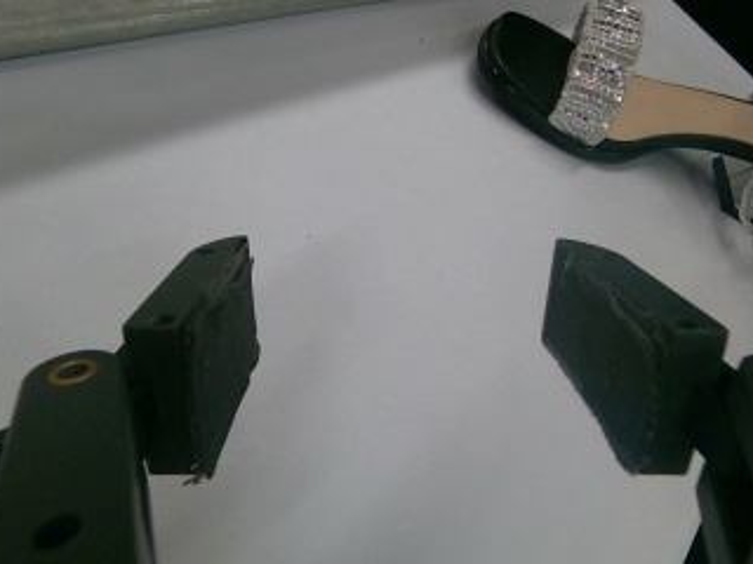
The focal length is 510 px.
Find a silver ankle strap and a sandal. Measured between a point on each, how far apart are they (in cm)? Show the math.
Silver ankle strap: at (610, 24), depth ~ 26.7 cm
Sandal: at (610, 113), depth ~ 26.0 cm
Offset across the image ~ 5.0 cm
Depth offset = 26.7 - 26.0 = 0.7 cm
Total distance = sqrt(offset across the image**2 + depth offset**2) = sqrt(5.0**2 + 0.7**2) = 5.0 cm
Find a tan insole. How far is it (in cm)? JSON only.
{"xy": [664, 109], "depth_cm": 29.2}
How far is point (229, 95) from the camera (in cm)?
19.9
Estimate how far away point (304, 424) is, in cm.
15.0
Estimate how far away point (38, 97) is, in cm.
16.6
